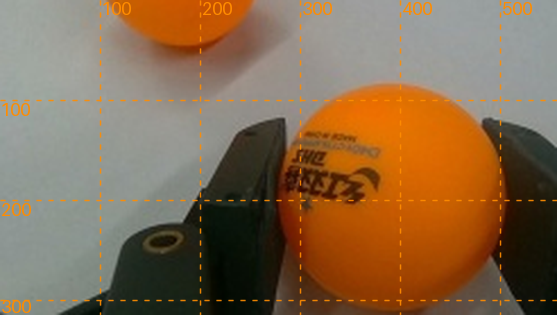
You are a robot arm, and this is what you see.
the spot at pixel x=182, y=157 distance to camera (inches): 4.8
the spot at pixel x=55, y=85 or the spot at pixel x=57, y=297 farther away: spot at pixel x=55, y=85
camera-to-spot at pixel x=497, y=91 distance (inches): 5.1
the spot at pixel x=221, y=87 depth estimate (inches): 5.2
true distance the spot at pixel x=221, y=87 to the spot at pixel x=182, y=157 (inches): 0.9
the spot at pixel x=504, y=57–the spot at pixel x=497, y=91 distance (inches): 0.5
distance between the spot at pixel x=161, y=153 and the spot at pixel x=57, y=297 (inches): 1.5
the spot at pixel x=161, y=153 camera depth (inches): 4.8
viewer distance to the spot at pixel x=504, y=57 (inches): 5.3
